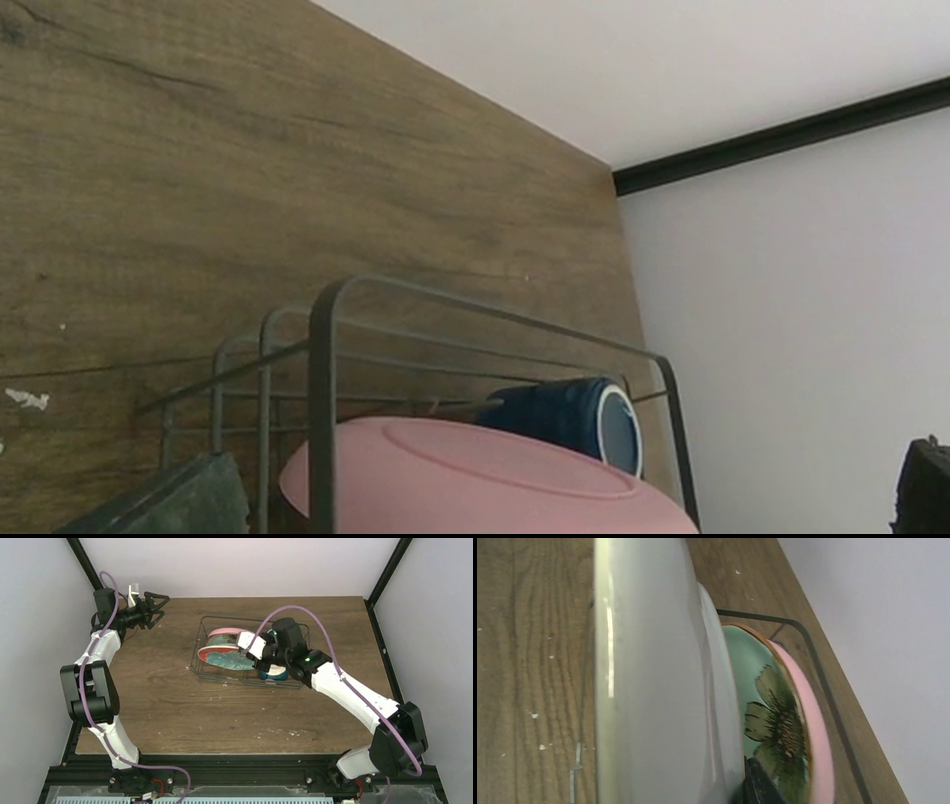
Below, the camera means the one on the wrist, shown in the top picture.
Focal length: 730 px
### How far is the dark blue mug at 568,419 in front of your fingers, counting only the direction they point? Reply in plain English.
The dark blue mug at 568,419: 30 cm.

